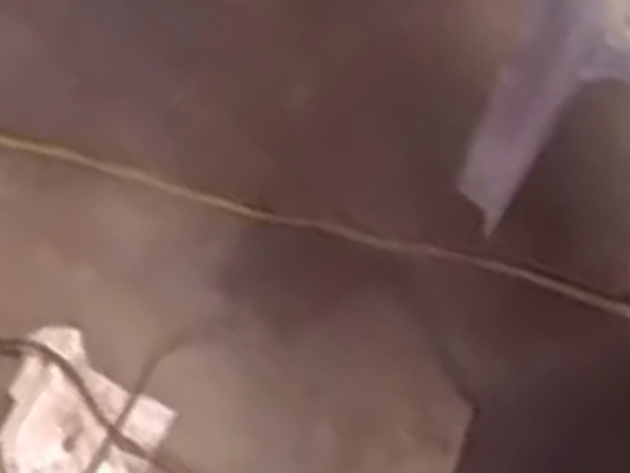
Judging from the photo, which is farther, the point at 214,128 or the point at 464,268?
the point at 214,128

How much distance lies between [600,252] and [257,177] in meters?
0.385

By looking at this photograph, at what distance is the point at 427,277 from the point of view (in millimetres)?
1524

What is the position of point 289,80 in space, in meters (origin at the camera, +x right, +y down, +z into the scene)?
(-0.028, -0.177, 1.653)

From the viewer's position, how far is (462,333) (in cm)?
150.3

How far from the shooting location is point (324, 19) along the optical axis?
163.0 cm

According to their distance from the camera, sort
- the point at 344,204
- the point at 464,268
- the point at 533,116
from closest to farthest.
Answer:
the point at 533,116 < the point at 464,268 < the point at 344,204

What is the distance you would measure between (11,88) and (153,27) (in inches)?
7.01

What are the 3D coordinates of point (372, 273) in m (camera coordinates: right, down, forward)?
(0.059, 0.037, 1.535)

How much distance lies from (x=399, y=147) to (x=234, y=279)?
0.250 m

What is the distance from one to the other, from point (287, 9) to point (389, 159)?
204 millimetres

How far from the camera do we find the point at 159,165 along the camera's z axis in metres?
1.682

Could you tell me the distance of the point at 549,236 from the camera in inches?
63.52

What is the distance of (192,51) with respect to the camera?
1.650 meters

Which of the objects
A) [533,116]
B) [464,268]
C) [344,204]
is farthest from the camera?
[344,204]

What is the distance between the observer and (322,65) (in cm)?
164.6

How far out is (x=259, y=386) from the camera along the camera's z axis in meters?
1.556

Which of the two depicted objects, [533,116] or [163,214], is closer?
[533,116]

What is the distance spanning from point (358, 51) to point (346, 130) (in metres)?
0.091

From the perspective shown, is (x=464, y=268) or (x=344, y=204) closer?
(x=464, y=268)

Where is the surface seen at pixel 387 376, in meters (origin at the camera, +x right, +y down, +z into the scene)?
(0.072, 0.143, 1.526)

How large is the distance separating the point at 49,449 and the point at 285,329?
0.278 meters

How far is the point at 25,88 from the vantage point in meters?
1.642
